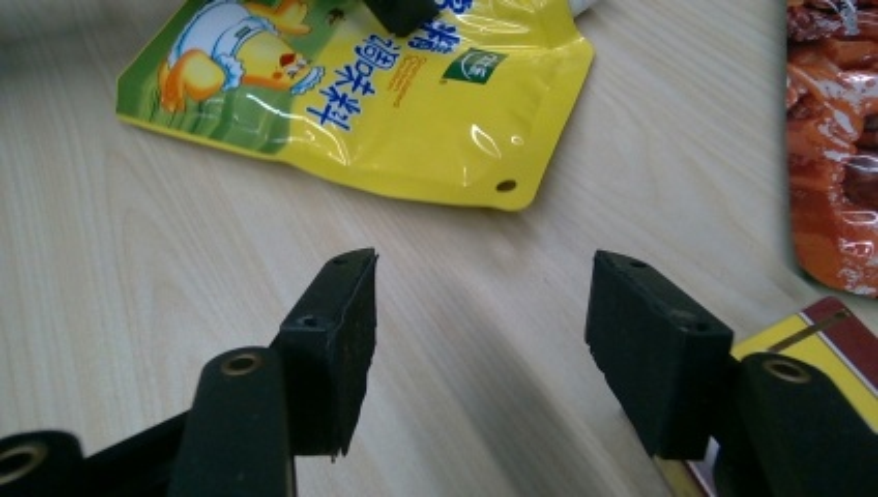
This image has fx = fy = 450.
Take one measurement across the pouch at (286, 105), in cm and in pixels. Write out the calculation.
Physical span ≈ 20.9 cm
Edge pixels: (116, 105), (574, 105)
Span in pixels = 574 - 116 = 458 px
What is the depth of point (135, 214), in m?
0.189
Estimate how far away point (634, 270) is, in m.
0.086
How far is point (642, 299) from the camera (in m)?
0.077
